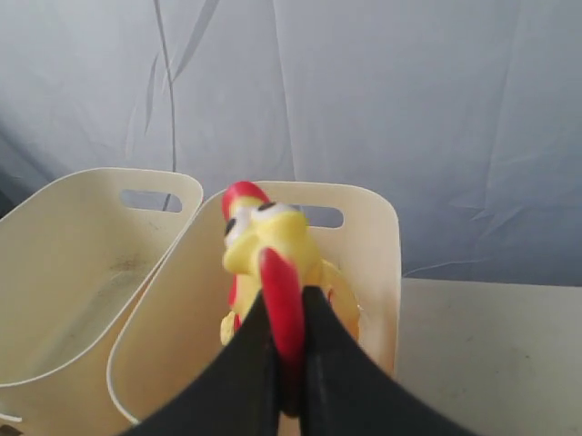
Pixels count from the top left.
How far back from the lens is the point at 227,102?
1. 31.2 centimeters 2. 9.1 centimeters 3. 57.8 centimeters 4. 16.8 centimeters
3.
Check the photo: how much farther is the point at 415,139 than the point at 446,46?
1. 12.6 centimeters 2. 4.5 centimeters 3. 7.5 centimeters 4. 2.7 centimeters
3.
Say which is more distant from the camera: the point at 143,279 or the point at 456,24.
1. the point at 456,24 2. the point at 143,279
2.
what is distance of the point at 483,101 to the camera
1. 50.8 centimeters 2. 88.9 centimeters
1.
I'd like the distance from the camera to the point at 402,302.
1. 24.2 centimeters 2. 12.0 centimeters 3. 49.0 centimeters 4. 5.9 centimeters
3.
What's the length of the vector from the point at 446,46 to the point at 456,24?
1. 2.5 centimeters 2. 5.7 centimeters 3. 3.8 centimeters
1.
